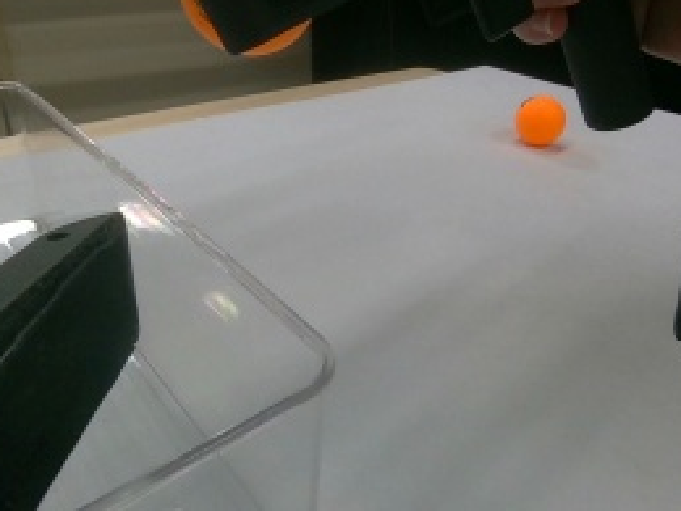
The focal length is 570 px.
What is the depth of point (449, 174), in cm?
40.4
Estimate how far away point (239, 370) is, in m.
0.150
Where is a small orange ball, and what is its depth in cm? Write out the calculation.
Location: (543, 113)
Endpoints: (540, 95), (540, 145)
Apparent size = 145 - 95 = 50 px
Actual size: about 4.0 cm
Depth = focal length * actual size / apparent size = 570 * 4.0 / 50 = 45.6 cm
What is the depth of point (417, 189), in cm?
37.7
